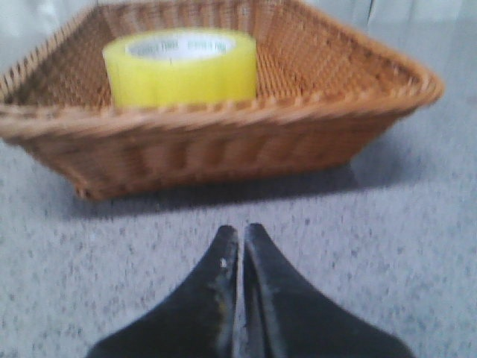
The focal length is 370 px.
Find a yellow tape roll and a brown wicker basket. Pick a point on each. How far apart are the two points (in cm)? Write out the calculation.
Yellow tape roll: pixel (180, 66), depth ≈ 22.2 cm
Brown wicker basket: pixel (224, 142), depth ≈ 18.2 cm
Offset in the image plane ≈ 5.6 cm
Depth offset = 22.2 − 18.2 = 4.0 cm
Straight-line distance = √(offset in the image plane² + depth offset²) = √(5.6² + 4.0²) = 6.9 cm
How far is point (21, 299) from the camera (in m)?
0.16
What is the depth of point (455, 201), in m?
0.21
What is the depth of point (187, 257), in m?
0.18
